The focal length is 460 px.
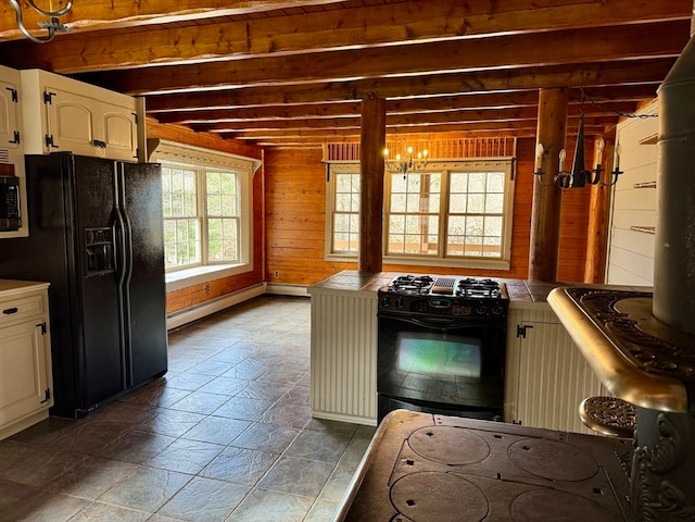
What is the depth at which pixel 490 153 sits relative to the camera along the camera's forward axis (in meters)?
6.40

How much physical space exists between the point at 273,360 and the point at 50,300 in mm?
2035

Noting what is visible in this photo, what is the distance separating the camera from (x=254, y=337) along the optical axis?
17.5 ft

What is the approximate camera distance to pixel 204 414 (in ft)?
11.0

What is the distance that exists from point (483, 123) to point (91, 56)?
422 cm

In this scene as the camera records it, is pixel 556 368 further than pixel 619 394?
Yes

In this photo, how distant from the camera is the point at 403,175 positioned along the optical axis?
6828mm

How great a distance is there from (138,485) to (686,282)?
2672mm

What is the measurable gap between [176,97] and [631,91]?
167 inches

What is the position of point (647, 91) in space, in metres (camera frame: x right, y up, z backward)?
(2.67, 1.50, -4.11)

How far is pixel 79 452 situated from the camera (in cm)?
279

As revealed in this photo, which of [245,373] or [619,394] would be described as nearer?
[619,394]

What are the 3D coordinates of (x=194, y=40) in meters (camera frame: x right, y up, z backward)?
(-0.98, 1.41, -2.97)

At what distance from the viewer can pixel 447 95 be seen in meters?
4.05

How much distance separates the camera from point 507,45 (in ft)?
10.1

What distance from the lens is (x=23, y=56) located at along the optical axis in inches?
132

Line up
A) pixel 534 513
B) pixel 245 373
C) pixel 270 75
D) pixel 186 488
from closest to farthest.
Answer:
1. pixel 534 513
2. pixel 186 488
3. pixel 270 75
4. pixel 245 373

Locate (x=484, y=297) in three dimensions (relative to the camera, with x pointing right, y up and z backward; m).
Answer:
(0.84, -0.22, -2.82)

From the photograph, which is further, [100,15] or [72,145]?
[72,145]

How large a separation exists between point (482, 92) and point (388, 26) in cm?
170

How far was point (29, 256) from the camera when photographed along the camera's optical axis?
3.17m

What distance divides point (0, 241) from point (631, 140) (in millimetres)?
5529

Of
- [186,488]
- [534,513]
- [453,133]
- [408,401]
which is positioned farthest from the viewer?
[453,133]
